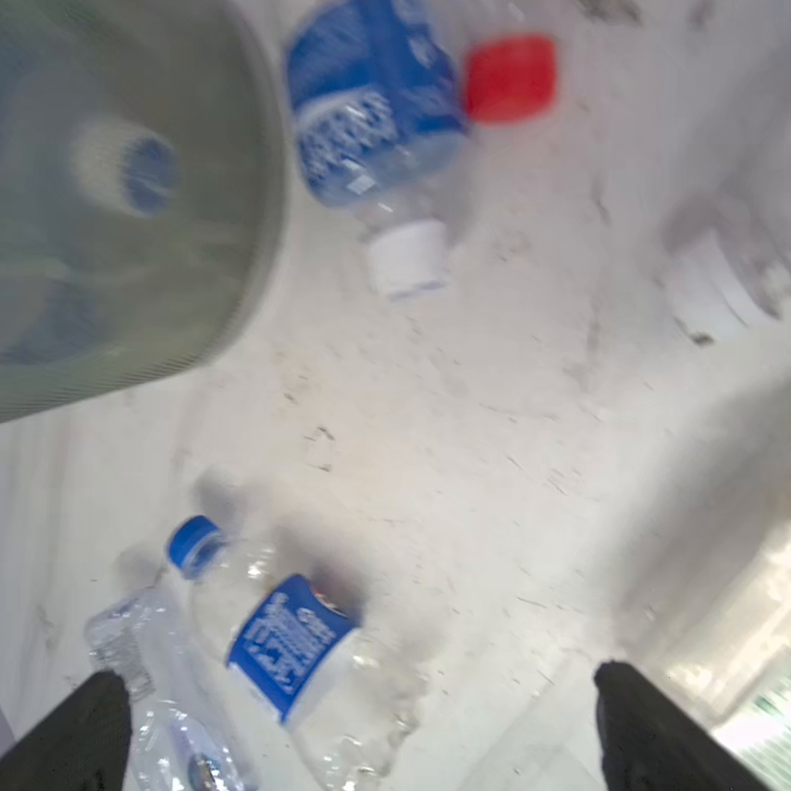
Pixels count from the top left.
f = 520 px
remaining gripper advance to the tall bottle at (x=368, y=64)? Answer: roughly 13.5 cm
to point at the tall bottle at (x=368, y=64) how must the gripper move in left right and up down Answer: 0.2 cm to the right and 10.3 cm up
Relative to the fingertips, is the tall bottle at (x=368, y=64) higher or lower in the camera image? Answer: higher
